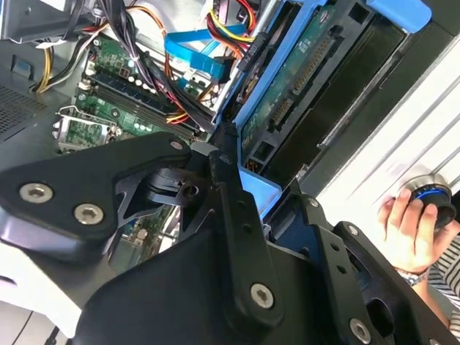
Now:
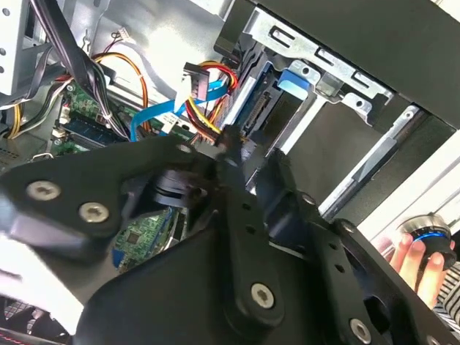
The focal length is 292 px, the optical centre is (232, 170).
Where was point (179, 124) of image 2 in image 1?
[196, 80]
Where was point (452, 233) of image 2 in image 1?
[453, 192]
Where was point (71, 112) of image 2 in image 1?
[96, 66]
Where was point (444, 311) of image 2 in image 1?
[446, 287]
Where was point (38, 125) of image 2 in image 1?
[64, 80]
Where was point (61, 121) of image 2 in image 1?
[87, 73]
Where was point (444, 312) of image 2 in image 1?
[446, 288]
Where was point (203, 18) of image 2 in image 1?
out of view
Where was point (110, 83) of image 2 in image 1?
hidden
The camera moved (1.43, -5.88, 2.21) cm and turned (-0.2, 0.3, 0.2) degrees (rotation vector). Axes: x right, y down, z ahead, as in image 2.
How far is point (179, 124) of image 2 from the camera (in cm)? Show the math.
In image 1: (196, 80)
Lens distortion: small
With the camera's turn undone = (196, 80) rotated by (0.2, -0.3, -0.2) degrees = (194, 79)
Disparity in y = 79 − 124 = -45 px
Pixels from centre = 79 − 170 = -91 px
Depth = (focal length × move down − pixels from centre × move ahead) ÷ disparity = (292 × (-5.88) − (-91) × 2.21) ÷ (-45) = (-1716.96 − (-201.11)) ÷ (-45) = -1515.85 ÷ (-45) = 33.7 cm
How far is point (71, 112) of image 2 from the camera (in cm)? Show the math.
In image 1: (96, 66)
Lens distortion: small
With the camera's turn undone = (96, 66) rotated by (0.2, -0.3, -0.2) degrees = (94, 65)
Disparity in y = 65 − 112 = -47 px
Pixels from centre = 65 − 170 = -105 px
Depth = (focal length × move down − pixels from centre × move ahead) ÷ disparity = (292 × (-5.88) − (-105) × 2.21) ÷ (-47) = (-1716.96 − (-232.05)) ÷ (-47) = -1484.91 ÷ (-47) = 31.6 cm
